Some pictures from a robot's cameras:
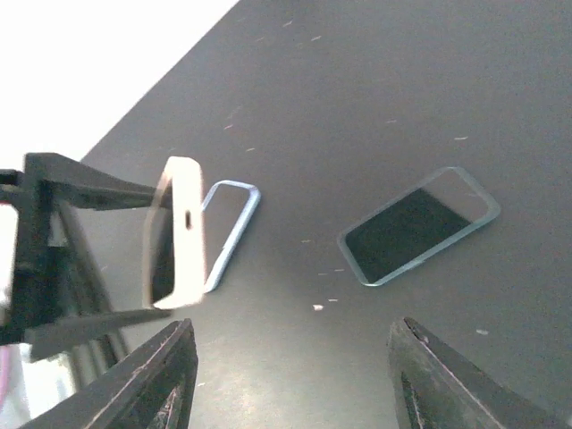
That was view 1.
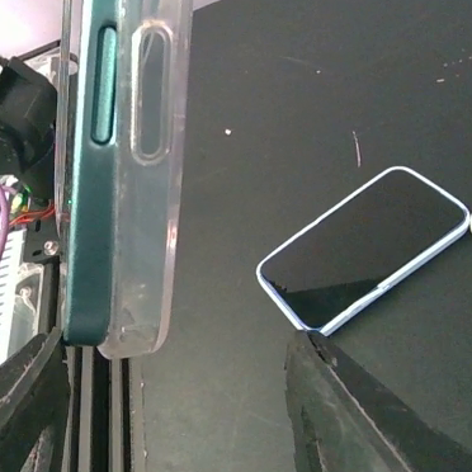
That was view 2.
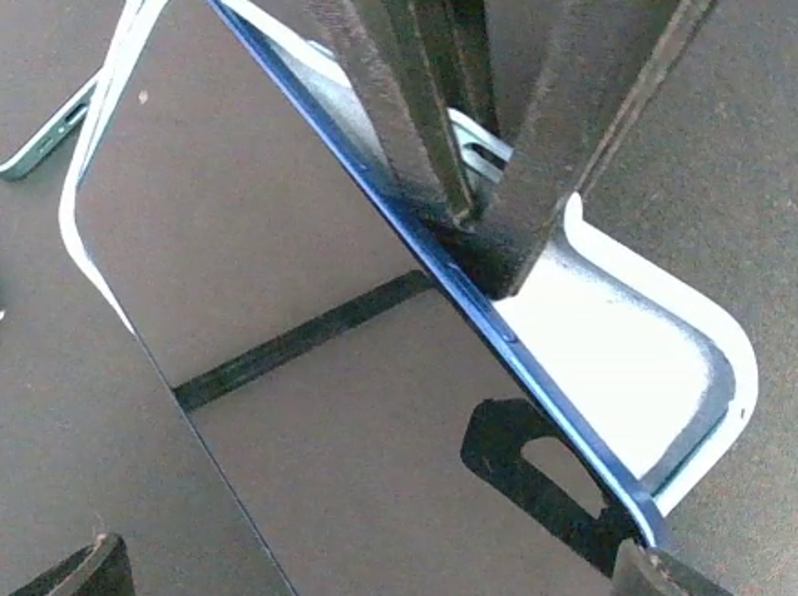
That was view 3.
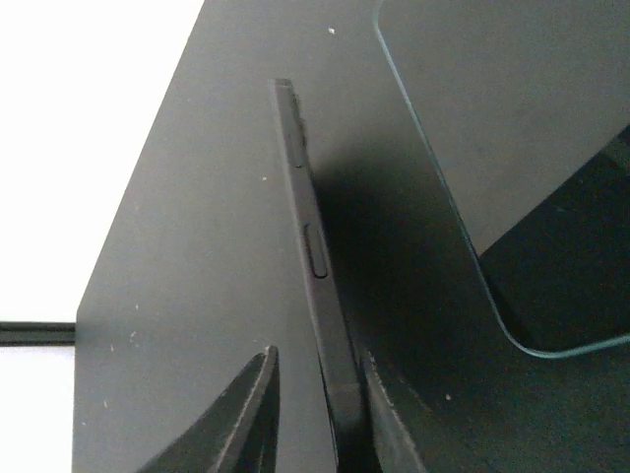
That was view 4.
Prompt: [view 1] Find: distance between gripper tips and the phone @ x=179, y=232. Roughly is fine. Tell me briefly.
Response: The distance from the fingertips to the phone @ x=179, y=232 is 10 cm.

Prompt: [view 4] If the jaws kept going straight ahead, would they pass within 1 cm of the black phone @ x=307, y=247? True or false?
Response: false

